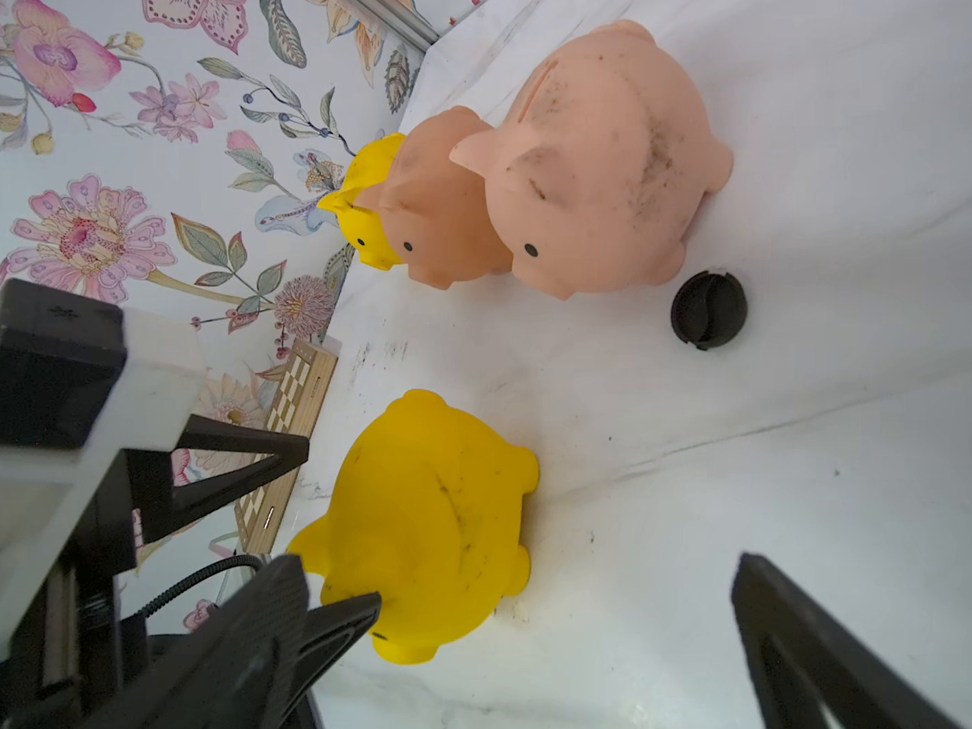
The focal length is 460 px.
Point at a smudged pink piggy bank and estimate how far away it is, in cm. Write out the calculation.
Location: (601, 161)
Endpoints: (494, 229), (705, 113)
Span in pixels = √((705 - 494)² + (229 - 113)²) = 241 px
Physical span ≈ 10.3 cm
Distance = focal length × physical span / span in pixels = 460 × 10.3 / 241 = 19.7 cm
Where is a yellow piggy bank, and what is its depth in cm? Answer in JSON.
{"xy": [417, 531], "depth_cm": 19.8}
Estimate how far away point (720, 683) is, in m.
0.172
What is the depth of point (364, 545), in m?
0.191
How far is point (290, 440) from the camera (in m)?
0.224
